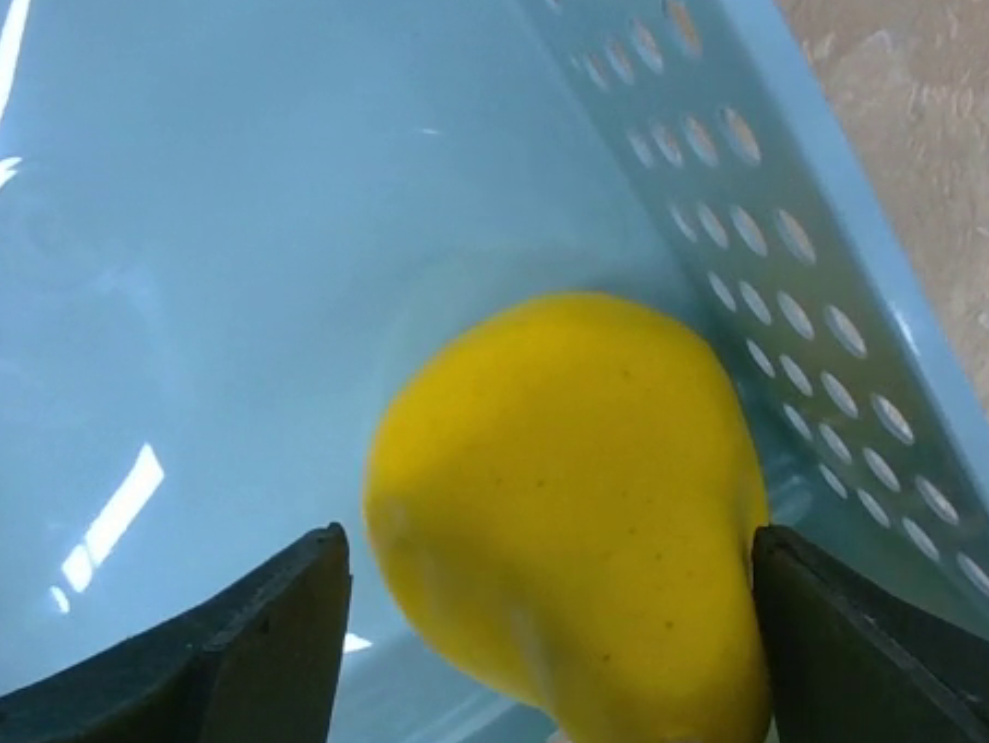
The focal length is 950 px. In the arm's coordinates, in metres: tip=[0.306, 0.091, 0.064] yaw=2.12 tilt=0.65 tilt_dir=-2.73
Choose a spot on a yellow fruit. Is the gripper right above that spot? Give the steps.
Yellow fruit: pixel (568, 510)
Where the gripper would land: (551, 572)
Gap right in the picture ≈ 0.002 m
Gap up in the picture ≈ 0.014 m
Picture right, in the arm's axes = (cos(yaw), sin(yaw)) = (cos(2.12), sin(2.12)) = (-0.522, 0.853)
Picture up, in the arm's axes = (-sin(yaw), cos(yaw)) = (-0.853, -0.522)
Move = gap right · picture right + gap up · picture up = 0.002 · (-0.522, 0.853) + 0.014 · (-0.853, -0.522) = (-0.013, -0.006) m
Goal = tip + move = (0.306, 0.091) + (-0.013, -0.006) = (0.293, 0.085) m
Distance to move = √((-0.013)² + (-0.006)²) = 0.014 m
Lined up (within 0.02 m)? 0.014 < 0.02, so yes
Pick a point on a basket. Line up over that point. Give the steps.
Basket: pixel (363, 101)
Where the gripper would land: (551, 572)
Gap right in the picture ≈ -0.031 m
Gap up in the picture ≈ 0.076 m
Picture right, in the arm's axes = (cos(yaw), sin(yaw)) = (cos(2.12), sin(2.12)) = (-0.522, 0.853)
Picture up, in the arm's axes = (-sin(yaw), cos(yaw)) = (-0.853, -0.522)
Move = gap right · picture right + gap up · picture up = -0.031 · (-0.522, 0.853) + 0.076 · (-0.853, -0.522) = (-0.049, -0.066) m
Goal = tip + move = (0.306, 0.091) + (-0.049, -0.066) = (0.257, 0.025) m
Distance to move = √((-0.049)² + (-0.066)²) = 0.082 m
Already lined up (within 0.02 m)? 0.082 ≥ 0.02, so no
